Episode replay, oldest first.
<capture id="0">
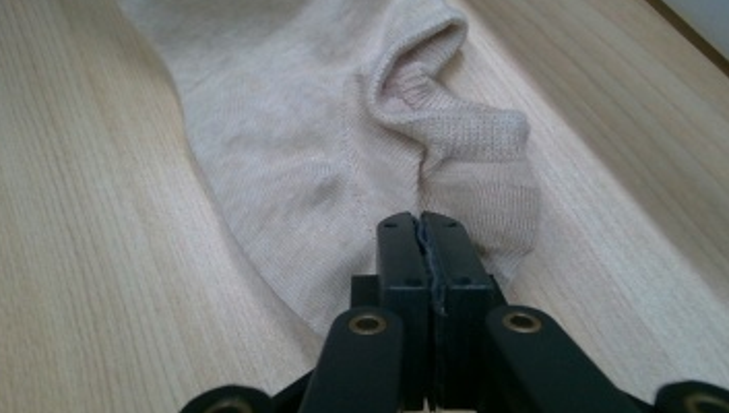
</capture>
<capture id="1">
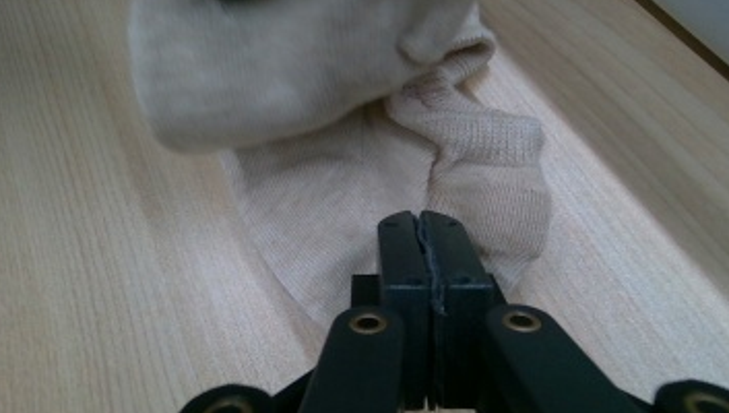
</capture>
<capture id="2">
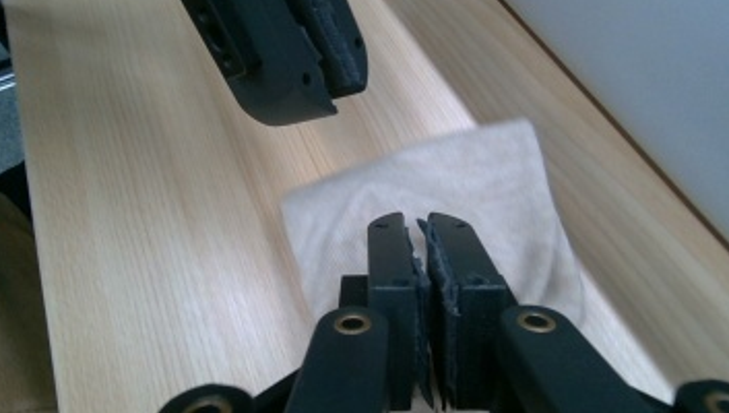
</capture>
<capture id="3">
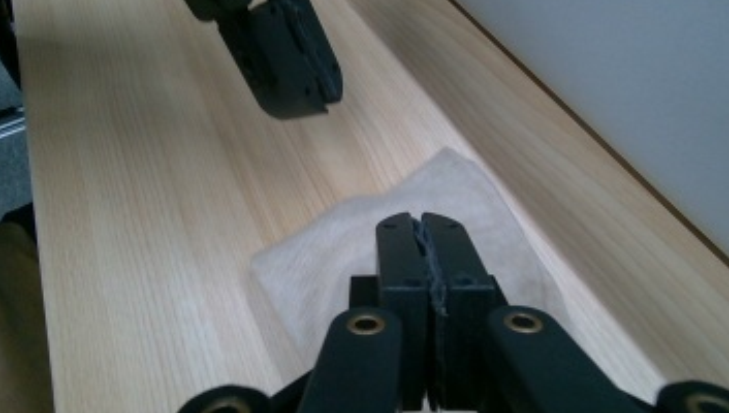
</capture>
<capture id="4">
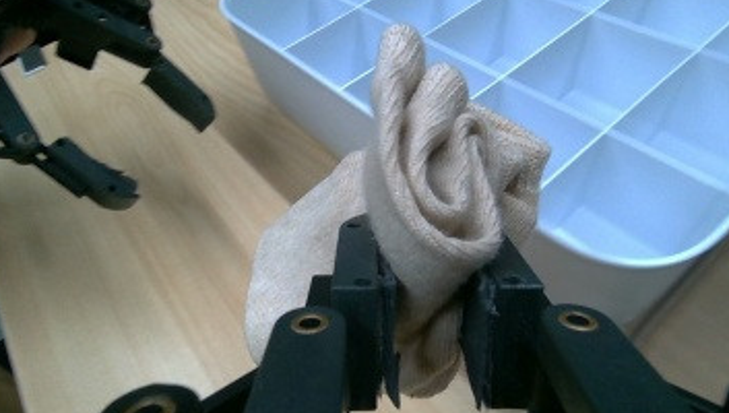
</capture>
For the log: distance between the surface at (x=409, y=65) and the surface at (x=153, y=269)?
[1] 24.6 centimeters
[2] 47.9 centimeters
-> 1
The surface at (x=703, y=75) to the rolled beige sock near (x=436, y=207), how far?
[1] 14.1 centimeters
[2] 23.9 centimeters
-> 2
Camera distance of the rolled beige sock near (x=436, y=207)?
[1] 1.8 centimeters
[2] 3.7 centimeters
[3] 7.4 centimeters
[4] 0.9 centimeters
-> 3
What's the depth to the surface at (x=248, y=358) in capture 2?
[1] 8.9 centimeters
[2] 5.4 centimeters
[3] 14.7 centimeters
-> 3
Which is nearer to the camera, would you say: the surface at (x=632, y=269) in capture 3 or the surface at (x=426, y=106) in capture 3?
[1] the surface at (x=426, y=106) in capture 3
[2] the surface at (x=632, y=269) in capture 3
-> 2
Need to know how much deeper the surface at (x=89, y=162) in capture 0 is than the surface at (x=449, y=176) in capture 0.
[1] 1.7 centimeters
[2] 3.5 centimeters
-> 2
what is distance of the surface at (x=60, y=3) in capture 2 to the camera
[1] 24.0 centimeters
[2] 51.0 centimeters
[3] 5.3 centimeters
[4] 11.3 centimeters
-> 1
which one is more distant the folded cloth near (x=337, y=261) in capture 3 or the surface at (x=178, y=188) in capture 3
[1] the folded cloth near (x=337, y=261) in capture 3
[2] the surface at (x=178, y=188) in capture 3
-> 2
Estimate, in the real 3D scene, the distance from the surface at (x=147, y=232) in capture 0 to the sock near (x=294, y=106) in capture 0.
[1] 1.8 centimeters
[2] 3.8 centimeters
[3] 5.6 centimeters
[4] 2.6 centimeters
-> 3
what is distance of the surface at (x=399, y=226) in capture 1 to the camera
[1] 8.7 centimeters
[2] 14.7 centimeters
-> 1
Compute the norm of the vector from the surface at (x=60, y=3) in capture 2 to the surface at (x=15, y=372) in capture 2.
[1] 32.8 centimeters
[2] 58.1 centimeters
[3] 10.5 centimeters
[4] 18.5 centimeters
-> 4
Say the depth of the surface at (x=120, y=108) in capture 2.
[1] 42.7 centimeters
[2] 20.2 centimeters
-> 2
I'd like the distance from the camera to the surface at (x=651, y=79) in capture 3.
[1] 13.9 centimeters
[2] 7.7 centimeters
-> 1
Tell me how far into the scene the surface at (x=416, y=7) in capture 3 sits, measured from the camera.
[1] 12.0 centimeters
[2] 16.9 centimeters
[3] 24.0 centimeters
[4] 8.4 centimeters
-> 3
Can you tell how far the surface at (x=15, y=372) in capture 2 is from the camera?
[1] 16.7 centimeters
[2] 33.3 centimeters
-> 1
